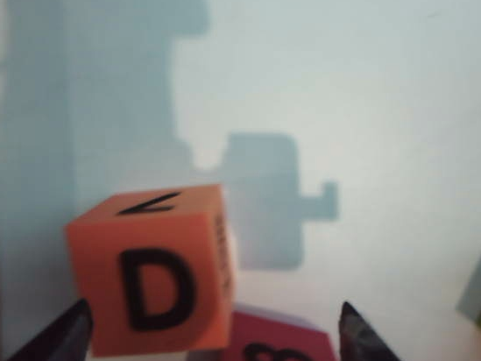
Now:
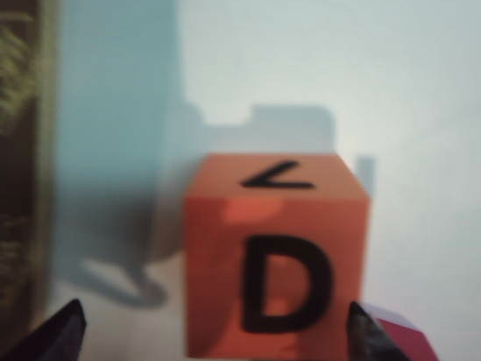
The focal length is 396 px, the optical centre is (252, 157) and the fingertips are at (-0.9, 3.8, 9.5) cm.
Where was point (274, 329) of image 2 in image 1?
[157, 325]
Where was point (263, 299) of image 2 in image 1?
[142, 302]
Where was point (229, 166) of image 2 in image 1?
[121, 202]
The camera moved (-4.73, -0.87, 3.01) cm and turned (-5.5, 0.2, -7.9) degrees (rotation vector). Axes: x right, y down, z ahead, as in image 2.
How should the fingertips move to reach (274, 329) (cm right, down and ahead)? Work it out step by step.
In image 1: (157, 325)
Lens distortion: small
With the camera's turn undone = (157, 325) rotated by (5.5, -0.2, 7.9) degrees = (140, 268)
Parallax in x = 140 - 274 = -134 px
Pixels from centre = 140 - 252 = -112 px
Depth = (focal length * move right - pixels from centre * move ahead) / parallax = (396 * (-4.73) - (-112) * 3.01) / (-134) = (-1873.08 - (-337.12)) / (-134) = -1535.96 / (-134) = 11.5 cm
Right of the camera = (x - centre x) * depth / focal length = (274 - 252) * 11.5 / 396 = 0.6 cm
Down from the camera = (y - centre y) * depth / focal length = (329 - 157) * 11.5 / 396 = 5.0 cm
Offset = (right, down, depth) - fingertips = (0.6, 5.0, 11.5) - (-0.9, 3.8, 9.5) = (1.5, 1.2, 2.0) cm
If I closed now, would that point be between the fingertips? no
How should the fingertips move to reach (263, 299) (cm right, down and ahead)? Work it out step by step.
In image 1: (142, 302)
Lens distortion: small
With the camera's turn undone = (142, 302) rotated by (5.5, -0.2, 7.9) degrees = (128, 245)
Parallax in x = 128 - 263 = -135 px
Pixels from centre = 128 - 252 = -124 px
Depth = (focal length * move right - pixels from centre * move ahead) / parallax = (396 * (-4.73) - (-124) * 3.01) / (-135) = (-1873.08 - (-373.24)) / (-135) = -1499.84 / (-135) = 11.1 cm
Right of the camera = (x - centre x) * depth / focal length = (263 - 252) * 11.1 / 396 = 0.3 cm
Down from the camera = (y - centre y) * depth / focal length = (299 - 157) * 11.1 / 396 = 4.0 cm
Offset = (right, down, depth) - fingertips = (0.3, 4.0, 11.1) - (-0.9, 3.8, 9.5) = (1.2, 0.2, 1.6) cm
If I closed now, would that point be between the fingertips? maybe
